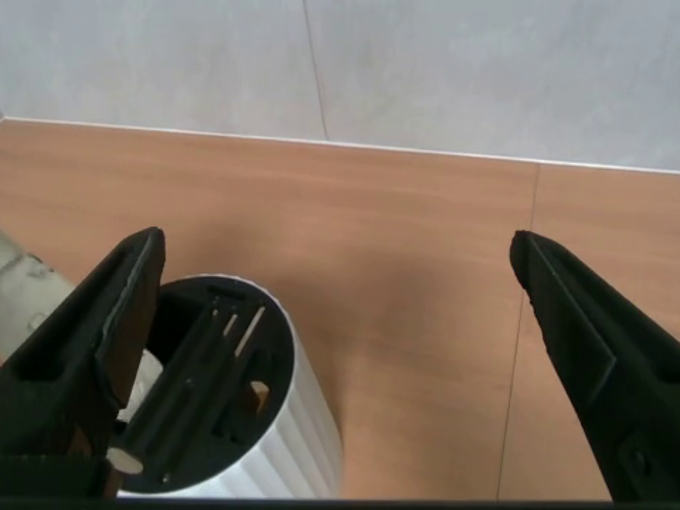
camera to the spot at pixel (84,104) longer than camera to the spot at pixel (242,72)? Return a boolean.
true
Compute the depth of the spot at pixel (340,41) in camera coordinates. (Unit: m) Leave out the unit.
0.658
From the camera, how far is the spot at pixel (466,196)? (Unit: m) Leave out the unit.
0.687
